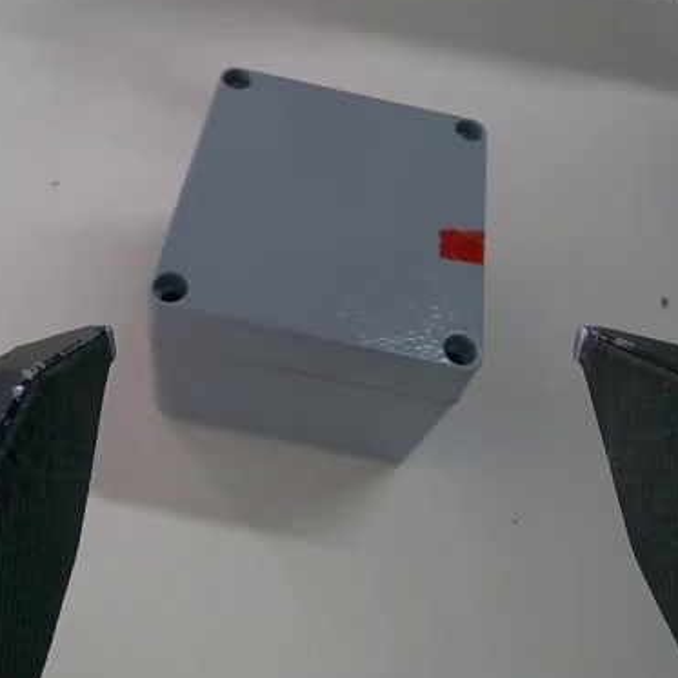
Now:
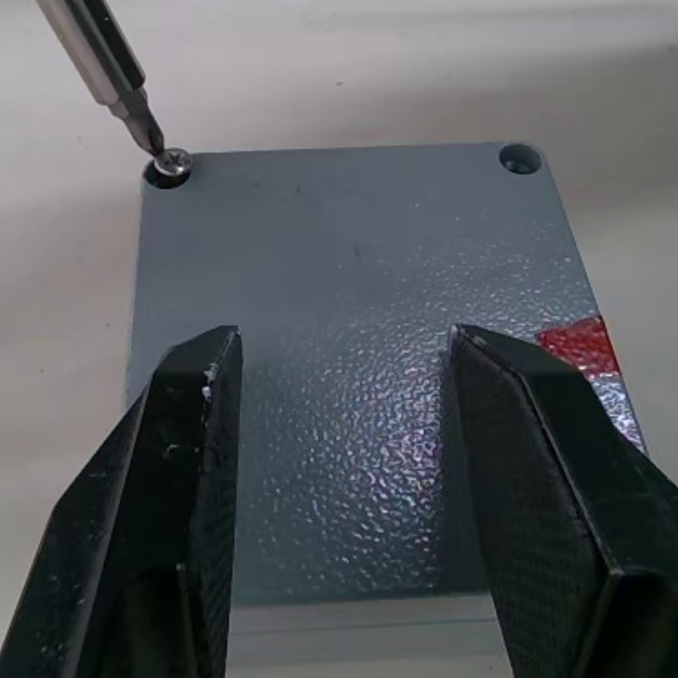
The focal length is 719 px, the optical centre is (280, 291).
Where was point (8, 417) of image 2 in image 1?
[77, 229]
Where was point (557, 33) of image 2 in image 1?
[555, 72]
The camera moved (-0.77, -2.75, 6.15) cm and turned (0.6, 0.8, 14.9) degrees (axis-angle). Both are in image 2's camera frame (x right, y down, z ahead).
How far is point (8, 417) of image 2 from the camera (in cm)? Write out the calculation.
In image 1: (77, 229)
Lens distortion: small
With the camera's turn undone = (77, 229) rotated by (-0.6, -0.8, -14.9) degrees = (58, 292)
Disparity in y = 292 - 417 = -125 px
Pixels from centre = 292 - 291 = 1 px
Depth = (focal length × move down - pixels from centre × move ahead) / disparity = (719 × (-2.75) - 1 × 6.15) / (-125) = (-1977.25 - 6.15) / (-125) = -1983.4 / (-125) = 15.9 cm
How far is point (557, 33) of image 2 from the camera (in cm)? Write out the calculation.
In image 1: (555, 72)
Lens distortion: small
With the camera's turn undone = (555, 72) rotated by (-0.6, -0.8, -14.9) degrees = (479, 20)
Disparity in x = 479 - 557 = -78 px
Pixels from centre = 479 - 280 = 199 px
Depth = (focal length × move right - pixels from centre × move ahead) / disparity = (719 × (-0.77) - 199 × 6.15) / (-78) = (-553.63 - 1223.85) / (-78) = -1777.48 / (-78) = 22.8 cm
